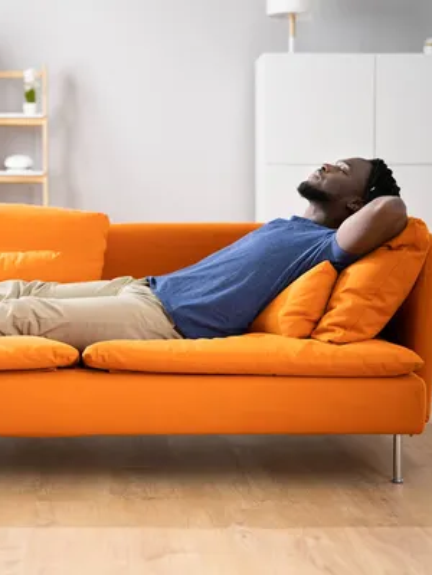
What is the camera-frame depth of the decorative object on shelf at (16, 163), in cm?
585.9
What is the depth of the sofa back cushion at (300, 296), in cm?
337.1
